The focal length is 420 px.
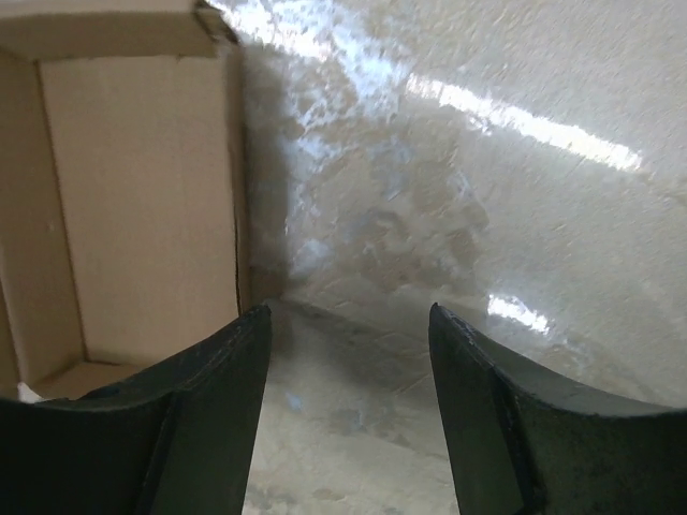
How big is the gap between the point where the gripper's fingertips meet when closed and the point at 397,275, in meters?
0.024

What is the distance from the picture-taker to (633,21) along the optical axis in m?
0.124

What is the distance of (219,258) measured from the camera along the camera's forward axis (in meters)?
0.162

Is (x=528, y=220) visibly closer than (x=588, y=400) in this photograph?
No

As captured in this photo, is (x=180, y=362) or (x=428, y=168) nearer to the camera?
(x=180, y=362)

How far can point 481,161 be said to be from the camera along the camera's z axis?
14.1 cm

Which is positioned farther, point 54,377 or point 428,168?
point 54,377

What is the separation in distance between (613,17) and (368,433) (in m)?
0.169

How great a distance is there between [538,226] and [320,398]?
0.107m

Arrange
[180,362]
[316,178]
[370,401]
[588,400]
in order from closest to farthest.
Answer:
1. [588,400]
2. [180,362]
3. [316,178]
4. [370,401]

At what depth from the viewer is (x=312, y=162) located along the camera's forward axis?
0.149 metres

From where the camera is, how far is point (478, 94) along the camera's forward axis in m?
0.135

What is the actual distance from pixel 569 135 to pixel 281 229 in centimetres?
10.2

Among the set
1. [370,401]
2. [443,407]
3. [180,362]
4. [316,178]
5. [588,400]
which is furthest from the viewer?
[370,401]

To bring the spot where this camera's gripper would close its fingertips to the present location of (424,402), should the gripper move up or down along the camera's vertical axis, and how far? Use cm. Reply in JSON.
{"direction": "down", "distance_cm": 3.8}

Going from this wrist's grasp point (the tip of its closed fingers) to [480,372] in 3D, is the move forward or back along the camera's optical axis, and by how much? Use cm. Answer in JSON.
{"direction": "back", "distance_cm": 6.1}

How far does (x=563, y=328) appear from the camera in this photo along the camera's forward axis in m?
0.152

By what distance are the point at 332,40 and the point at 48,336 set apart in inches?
6.14

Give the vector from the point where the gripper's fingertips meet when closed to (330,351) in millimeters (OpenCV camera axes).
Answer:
(-7, 17, 19)

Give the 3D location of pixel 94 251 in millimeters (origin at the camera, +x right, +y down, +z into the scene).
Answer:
(-104, -5, 169)

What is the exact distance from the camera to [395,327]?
16.1 centimetres

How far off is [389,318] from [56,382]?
0.137 metres

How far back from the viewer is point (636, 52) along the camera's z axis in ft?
0.412

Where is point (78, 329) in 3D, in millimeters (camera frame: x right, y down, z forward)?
(-117, 28, 178)

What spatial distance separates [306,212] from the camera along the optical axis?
0.154 m

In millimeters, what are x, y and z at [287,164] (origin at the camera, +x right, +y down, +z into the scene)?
(-23, -35, 150)
